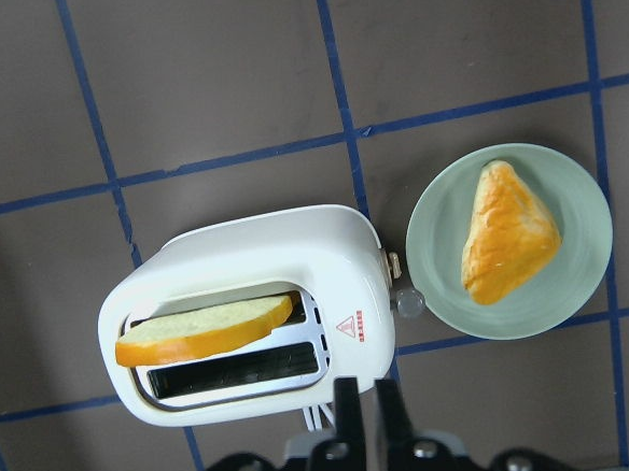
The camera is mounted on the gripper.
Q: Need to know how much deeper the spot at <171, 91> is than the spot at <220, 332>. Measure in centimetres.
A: By about 19.2 cm.
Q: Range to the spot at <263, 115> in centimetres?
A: Depth: 48.9 cm.
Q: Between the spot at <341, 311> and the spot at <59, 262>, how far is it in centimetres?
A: The distance is about 34.6 cm.
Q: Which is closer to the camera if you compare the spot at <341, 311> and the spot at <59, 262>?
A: That's the spot at <341, 311>.
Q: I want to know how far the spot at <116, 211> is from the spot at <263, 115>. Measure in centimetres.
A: roughly 18.4 cm
